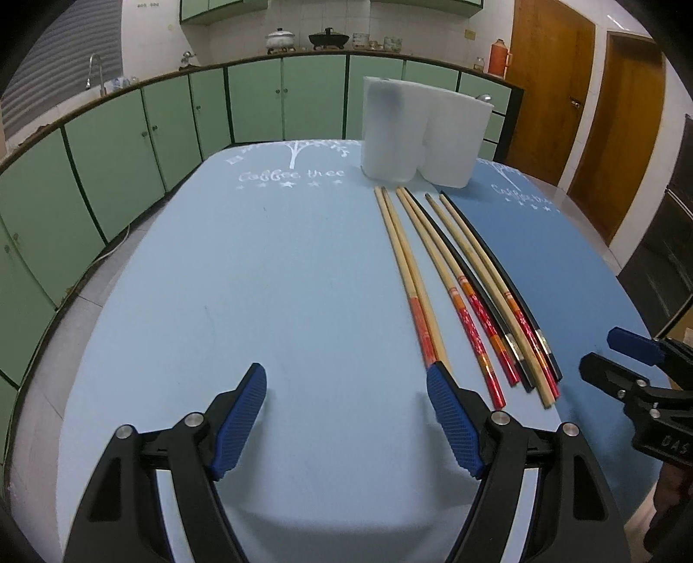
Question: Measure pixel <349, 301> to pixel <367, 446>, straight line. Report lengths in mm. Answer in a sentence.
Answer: The distance separating pixel <349, 301> and pixel <367, 446> is roughly 89 mm.

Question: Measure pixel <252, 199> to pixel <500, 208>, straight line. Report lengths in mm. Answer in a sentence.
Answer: The distance separating pixel <252, 199> and pixel <500, 208> is roughly 288 mm.

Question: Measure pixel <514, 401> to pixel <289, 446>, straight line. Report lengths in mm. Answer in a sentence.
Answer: The distance separating pixel <514, 401> and pixel <289, 446> is roughly 127 mm.

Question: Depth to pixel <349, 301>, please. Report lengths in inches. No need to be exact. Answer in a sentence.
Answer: The distance from the camera to pixel <349, 301> is 7 in.

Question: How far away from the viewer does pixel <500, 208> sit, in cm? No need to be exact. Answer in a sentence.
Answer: The camera is separated from pixel <500, 208> by 28 cm.

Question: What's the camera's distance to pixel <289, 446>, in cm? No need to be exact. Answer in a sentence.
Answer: Pixel <289, 446> sits 11 cm from the camera.

